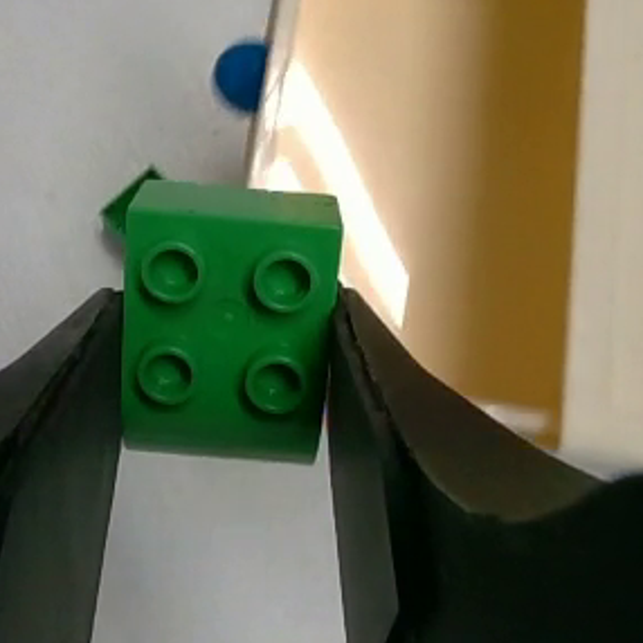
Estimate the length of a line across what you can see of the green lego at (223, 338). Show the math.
True size ≈ 4.1 cm
Opposite edges: (213, 451), (237, 189)
Size in pixels = √((237 - 213)² + (451 - 189)²) = 263 px
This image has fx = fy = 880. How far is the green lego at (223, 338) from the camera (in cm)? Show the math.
Distance from the camera = focal length × true size / size in pixels = 880 × 4.1 / 263 = 13.7 cm
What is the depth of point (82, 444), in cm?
10.6
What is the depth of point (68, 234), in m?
0.408
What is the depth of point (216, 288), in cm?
13.2
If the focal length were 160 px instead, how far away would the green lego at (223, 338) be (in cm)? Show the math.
Distance from the camera = focal length × true size / size in pixels = 160 × 4.1 / 263 = 2.5 cm
